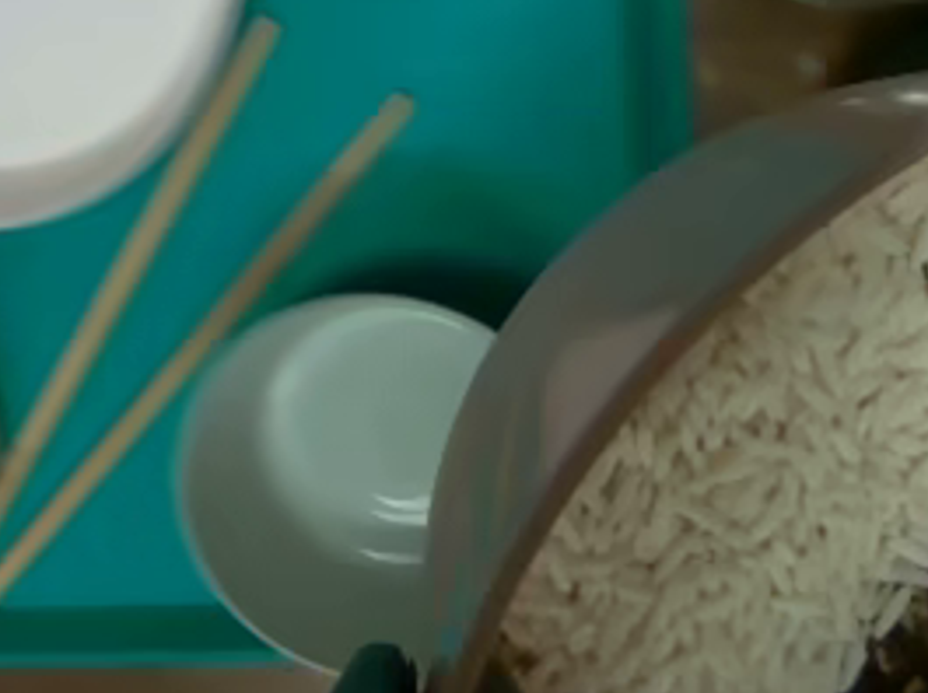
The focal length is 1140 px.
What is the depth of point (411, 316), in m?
0.342
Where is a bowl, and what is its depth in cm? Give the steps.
Location: (330, 397)
Edges: (281, 650), (355, 297)
Apparent span = sqrt((355 - 281)^2 + (650 - 297)^2) = 361 px
Actual span ≈ 10.8 cm
Depth = focal length * actual span / apparent span = 1140 * 10.8 / 361 = 34.1 cm
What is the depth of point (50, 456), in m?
0.383
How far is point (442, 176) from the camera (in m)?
0.342
